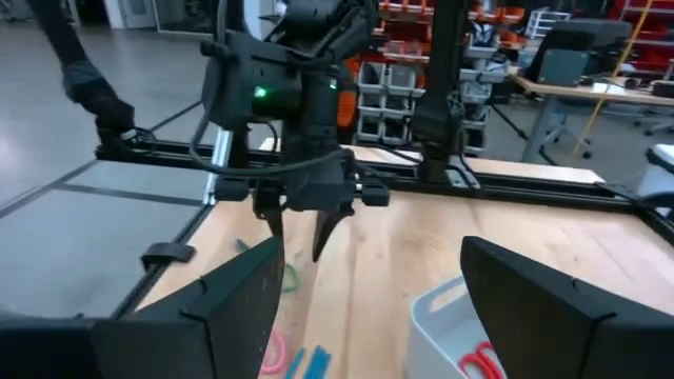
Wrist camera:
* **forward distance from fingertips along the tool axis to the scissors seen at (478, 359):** 0.153 m
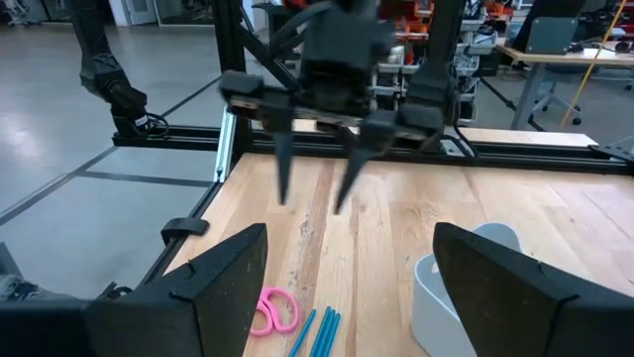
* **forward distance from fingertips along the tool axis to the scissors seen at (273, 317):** 0.163 m
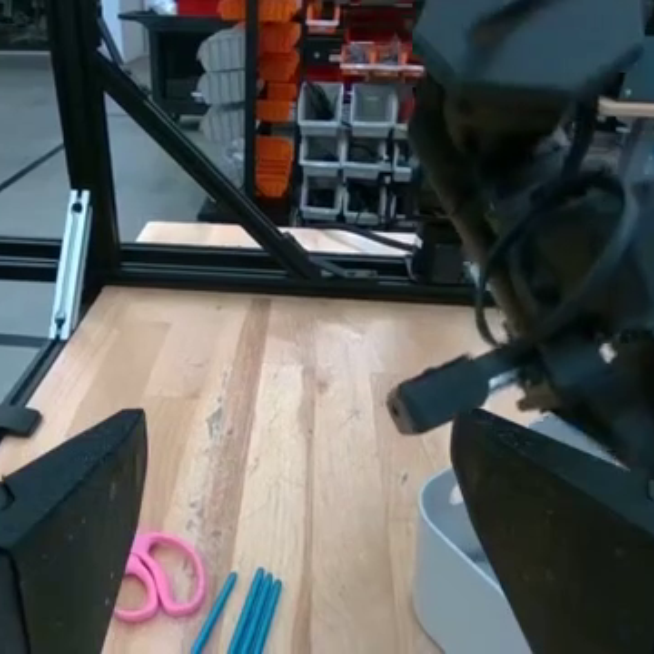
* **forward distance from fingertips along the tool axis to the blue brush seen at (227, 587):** 0.165 m
